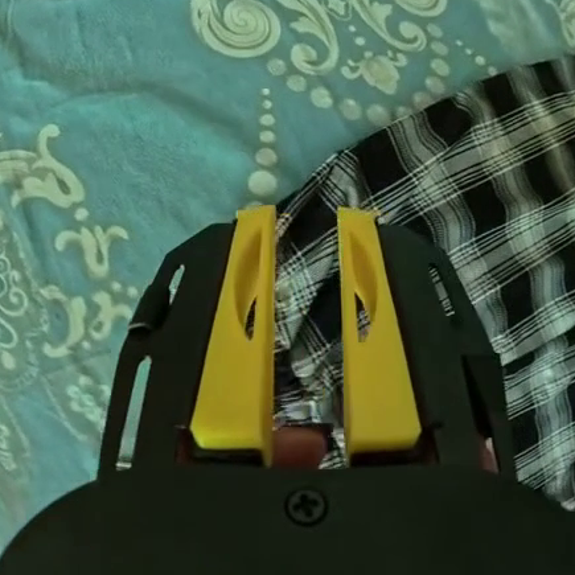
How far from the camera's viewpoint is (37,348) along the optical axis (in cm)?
23.7

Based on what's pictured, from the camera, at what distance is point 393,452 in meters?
0.066

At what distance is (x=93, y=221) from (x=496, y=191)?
0.981ft

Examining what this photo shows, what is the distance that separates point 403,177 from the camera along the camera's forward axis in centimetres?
24.1

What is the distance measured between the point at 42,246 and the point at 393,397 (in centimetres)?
25.9

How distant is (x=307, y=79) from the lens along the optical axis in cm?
24.3

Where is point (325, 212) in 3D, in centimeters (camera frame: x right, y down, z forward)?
(2.4, -4.7, 22.9)

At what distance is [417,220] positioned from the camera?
0.244 meters

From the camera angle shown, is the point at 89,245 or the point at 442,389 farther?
the point at 89,245

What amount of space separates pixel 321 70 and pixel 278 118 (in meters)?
0.053

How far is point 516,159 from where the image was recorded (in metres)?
0.252

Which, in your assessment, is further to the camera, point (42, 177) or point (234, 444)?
point (42, 177)

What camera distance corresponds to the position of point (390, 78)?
249 mm

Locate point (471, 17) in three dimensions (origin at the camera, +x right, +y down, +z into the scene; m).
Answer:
(0.168, -0.240, 0.251)

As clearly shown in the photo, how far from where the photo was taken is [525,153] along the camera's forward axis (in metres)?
0.253

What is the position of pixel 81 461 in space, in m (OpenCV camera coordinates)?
(-0.153, 0.135, 0.242)

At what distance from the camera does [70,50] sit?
22.6 cm

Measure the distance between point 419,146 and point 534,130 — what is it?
122mm

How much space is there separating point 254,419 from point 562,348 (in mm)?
309

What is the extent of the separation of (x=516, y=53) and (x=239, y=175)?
280mm
